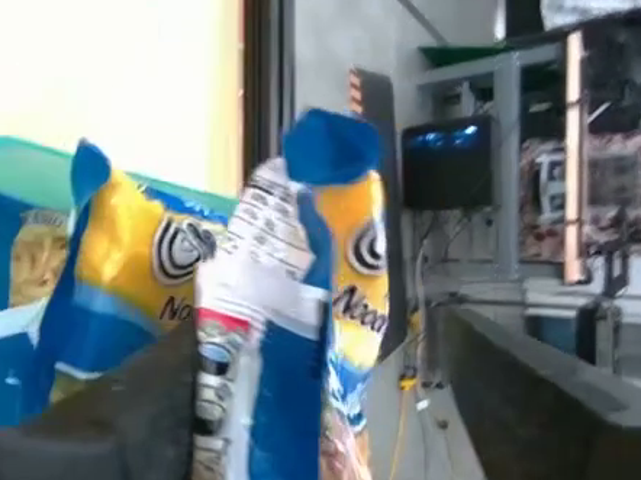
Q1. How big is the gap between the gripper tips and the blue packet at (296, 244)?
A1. Around 0.024 m

